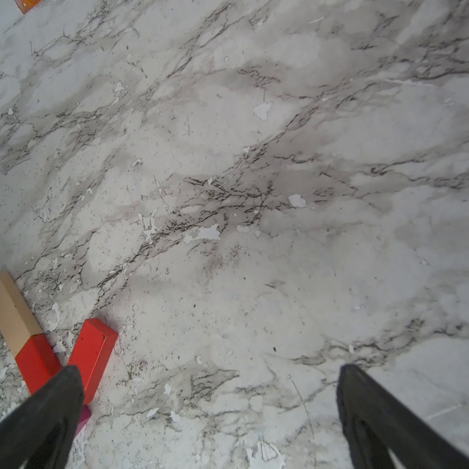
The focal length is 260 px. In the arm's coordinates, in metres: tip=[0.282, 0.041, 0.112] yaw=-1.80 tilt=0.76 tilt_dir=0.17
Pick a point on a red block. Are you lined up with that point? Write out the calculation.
Red block: at (95, 342)
Going straight down, the gripper lands at: (255, 340)
Error right in the image ~ -0.133 m
Error up in the image ~ -0.008 m
Image right, in the arm's axes = (cos(yaw), sin(yaw)) = (cos(-1.80), sin(-1.80)) = (-0.227, -0.974)
Image up, in the arm's axes = (-sin(yaw), cos(yaw)) = (0.974, -0.227)
Move = error right * image right + error up * image up = -0.133 * (-0.227, -0.974) + (-0.008) * (0.974, -0.227) = (0.022, 0.131) m
Goal = tip + move = (0.282, 0.041) + (0.022, 0.131) = (0.304, 0.172) m
Distance to move = sqrt(0.022**2 + 0.131**2) = 0.133 m
Lined up (within 0.02 m)? 0.133 >= 0.02, so no
